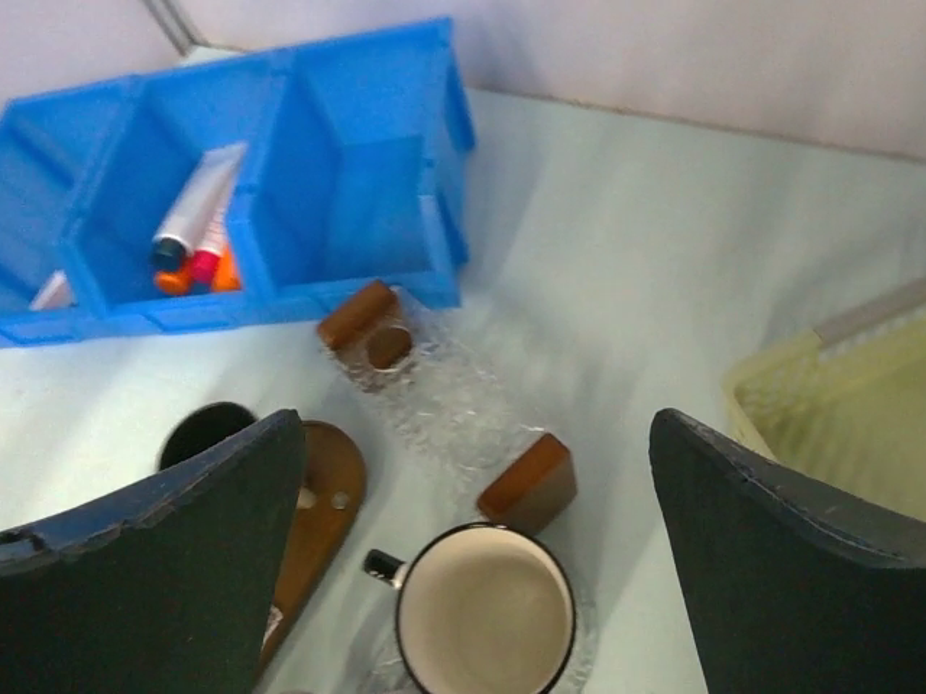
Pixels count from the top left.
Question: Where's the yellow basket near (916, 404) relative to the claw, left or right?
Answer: Right

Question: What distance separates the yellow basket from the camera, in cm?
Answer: Around 38.2 cm

